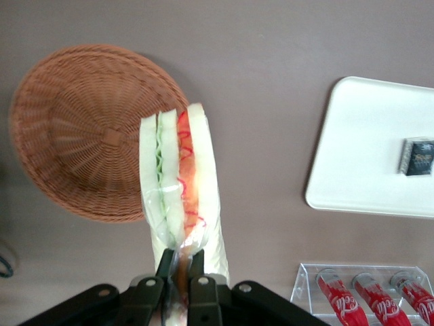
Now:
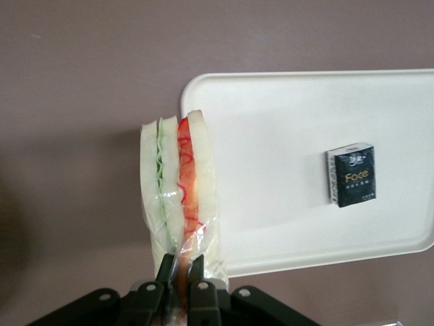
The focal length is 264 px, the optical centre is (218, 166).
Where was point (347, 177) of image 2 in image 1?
[417, 156]
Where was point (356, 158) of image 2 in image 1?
[426, 145]
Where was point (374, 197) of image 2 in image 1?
[429, 173]
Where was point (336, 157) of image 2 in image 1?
[413, 142]
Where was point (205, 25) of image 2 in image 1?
[357, 45]
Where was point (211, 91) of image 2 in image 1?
[349, 87]
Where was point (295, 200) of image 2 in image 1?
[376, 167]
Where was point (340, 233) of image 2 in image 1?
[397, 195]
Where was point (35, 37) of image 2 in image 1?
[260, 36]
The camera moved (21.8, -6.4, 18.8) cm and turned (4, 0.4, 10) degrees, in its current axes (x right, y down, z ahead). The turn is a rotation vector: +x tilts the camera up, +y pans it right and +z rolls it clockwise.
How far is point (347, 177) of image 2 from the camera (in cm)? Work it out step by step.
Same point in image 1: (417, 156)
Lens distortion: small
With the camera's turn undone = (417, 156) rotated by (-4, -0.4, -10) degrees = (410, 140)
Disparity in x = 410 - 347 = 63 px
Pixels from centre = 410 - 218 = 192 px
Depth = (focal length * move right - pixels from centre * move ahead) / disparity = (264 * 21.8 - 192 * 18.8) / 63 = (5755.2 - 3609.6) / 63 = 2145.6 / 63 = 34.1 cm
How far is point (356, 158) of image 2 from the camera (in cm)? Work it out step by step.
Same point in image 1: (426, 145)
Lens distortion: small
With the camera's turn undone = (426, 145) rotated by (-4, -0.4, -10) degrees = (416, 128)
Disparity in x = 416 - 356 = 60 px
Pixels from centre = 416 - 218 = 198 px
Depth = (focal length * move right - pixels from centre * move ahead) / disparity = (264 * 21.8 - 198 * 18.8) / 60 = (5755.2 - 3722.4) / 60 = 2032.8 / 60 = 33.9 cm
